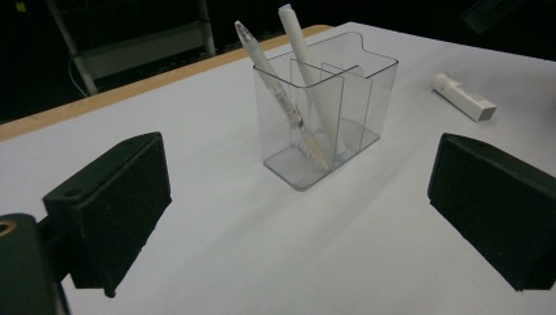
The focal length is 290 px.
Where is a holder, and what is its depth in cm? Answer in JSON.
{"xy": [340, 103], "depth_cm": 22.5}
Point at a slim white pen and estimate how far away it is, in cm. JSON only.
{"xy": [289, 17], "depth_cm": 23.1}
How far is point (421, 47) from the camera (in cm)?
52.7
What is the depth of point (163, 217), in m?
0.238
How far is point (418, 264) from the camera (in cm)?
19.6
